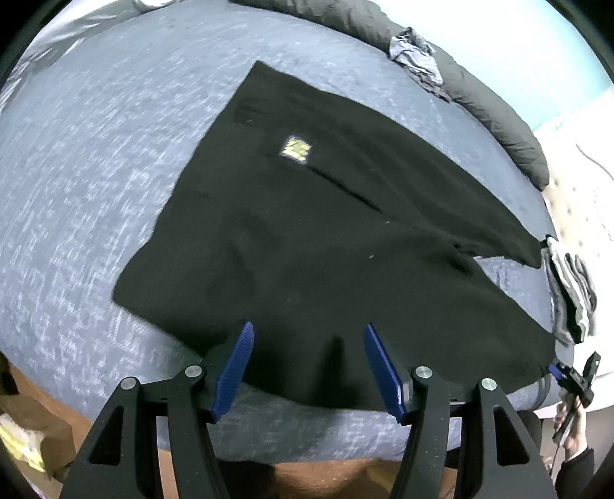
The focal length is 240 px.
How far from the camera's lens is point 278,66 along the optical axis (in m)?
0.301

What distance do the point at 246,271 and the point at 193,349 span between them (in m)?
0.069

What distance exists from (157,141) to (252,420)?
0.263 meters

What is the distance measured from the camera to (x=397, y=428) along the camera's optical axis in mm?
177

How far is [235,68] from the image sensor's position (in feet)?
0.854

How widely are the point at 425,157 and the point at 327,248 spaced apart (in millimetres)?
258

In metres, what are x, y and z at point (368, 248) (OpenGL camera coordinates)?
(0.060, 0.012, -0.224)

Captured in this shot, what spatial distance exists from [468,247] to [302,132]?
302mm

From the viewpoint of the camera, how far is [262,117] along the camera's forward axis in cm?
22.2

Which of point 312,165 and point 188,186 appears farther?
point 312,165

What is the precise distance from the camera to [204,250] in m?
0.161

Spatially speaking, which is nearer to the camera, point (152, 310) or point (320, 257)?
point (152, 310)

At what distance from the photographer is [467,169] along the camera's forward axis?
0.434 m

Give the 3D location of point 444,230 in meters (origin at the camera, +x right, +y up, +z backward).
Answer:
(0.199, 0.044, -0.296)

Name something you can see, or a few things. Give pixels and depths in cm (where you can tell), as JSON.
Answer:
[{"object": "dark grey duvet", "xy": [479, 88]}, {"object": "small yellow label", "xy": [296, 150], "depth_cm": 22.2}, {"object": "crumpled grey garment", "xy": [414, 53]}, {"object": "blue-grey bed cover", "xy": [95, 172]}]

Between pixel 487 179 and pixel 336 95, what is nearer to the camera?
pixel 336 95

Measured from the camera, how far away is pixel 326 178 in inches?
9.14

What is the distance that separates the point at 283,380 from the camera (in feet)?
0.522
